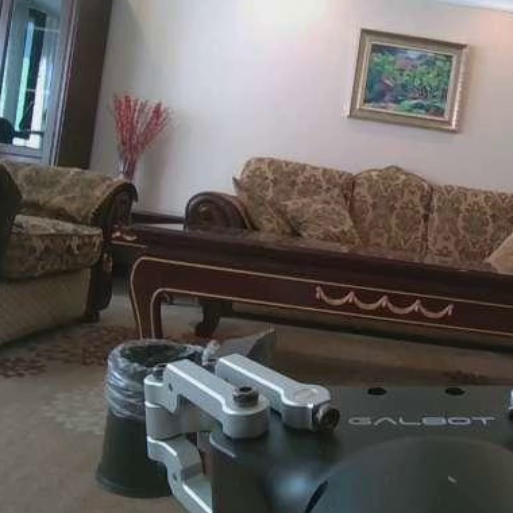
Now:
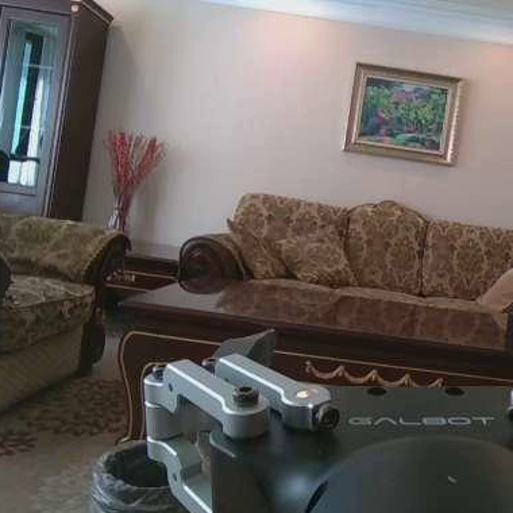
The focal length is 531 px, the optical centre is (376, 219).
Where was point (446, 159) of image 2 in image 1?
[450, 126]
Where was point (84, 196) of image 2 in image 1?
[89, 162]
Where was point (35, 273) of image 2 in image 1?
[43, 215]
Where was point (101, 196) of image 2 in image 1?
[106, 160]
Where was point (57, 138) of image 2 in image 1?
[62, 102]
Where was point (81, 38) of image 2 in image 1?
[87, 1]
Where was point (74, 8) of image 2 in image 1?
out of view
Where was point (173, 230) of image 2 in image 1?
[178, 196]
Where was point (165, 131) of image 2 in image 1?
[169, 98]
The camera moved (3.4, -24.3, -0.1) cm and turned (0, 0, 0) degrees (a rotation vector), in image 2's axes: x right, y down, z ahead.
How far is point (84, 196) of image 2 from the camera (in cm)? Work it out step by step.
Match in image 1: (89, 162)
Lens distortion: small
With the camera's turn undone = (89, 162) rotated by (0, 0, 0) degrees = (89, 162)
Shift in y = 162 - 196 = -34 px
Pixels from centre = 162 - 219 = -57 px
Depth = (focal length · move down - pixels from centre · move ahead) / shift = (531 · (-24.3) - (-57) · (-0.1)) / (-34) = (-12903.3 - 5.7) / (-34) = -12909 / (-34) = 379.7 cm
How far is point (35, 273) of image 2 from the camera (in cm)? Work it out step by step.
Match in image 1: (43, 215)
Lens distortion: small
With the camera's turn undone = (43, 215) rotated by (0, 0, 0) degrees = (43, 215)
Shift in y = 215 - 273 = -58 px
Pixels from centre = 215 - 219 = -4 px
Depth = (focal length · move down - pixels from centre · move ahead) / shift = (531 · (-24.3) - (-4) · (-0.1)) / (-58) = (-12903.3 - 0.4) / (-58) = -12903.7 / (-58) = 222.5 cm
